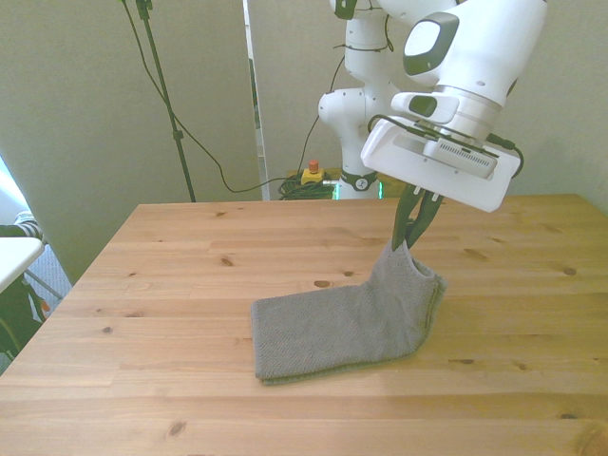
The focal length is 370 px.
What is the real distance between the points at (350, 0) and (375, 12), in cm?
6.9
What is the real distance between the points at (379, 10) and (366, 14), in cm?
2.9
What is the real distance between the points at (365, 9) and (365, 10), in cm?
0.5
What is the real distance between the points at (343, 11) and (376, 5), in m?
0.071
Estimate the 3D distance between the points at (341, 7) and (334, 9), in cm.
2.2
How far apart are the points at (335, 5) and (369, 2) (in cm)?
7.1
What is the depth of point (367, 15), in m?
0.810
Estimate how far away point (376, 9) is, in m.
0.792
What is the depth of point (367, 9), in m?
0.789
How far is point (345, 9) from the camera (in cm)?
78.7
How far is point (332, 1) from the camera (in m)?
0.796
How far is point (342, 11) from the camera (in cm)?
79.6
